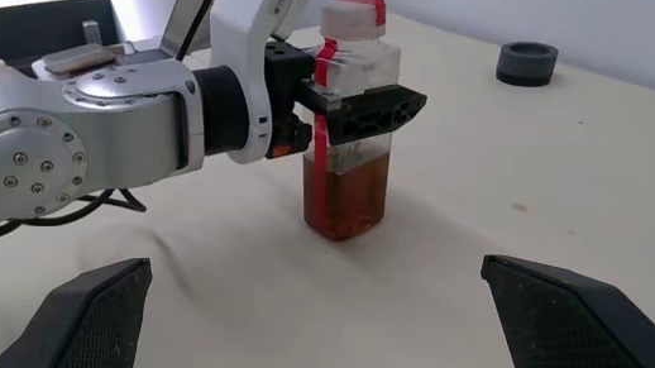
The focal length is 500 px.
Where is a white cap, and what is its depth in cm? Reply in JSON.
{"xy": [352, 18], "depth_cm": 29.3}
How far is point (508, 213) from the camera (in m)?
0.39
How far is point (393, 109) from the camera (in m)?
0.29
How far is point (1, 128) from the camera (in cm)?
22.7
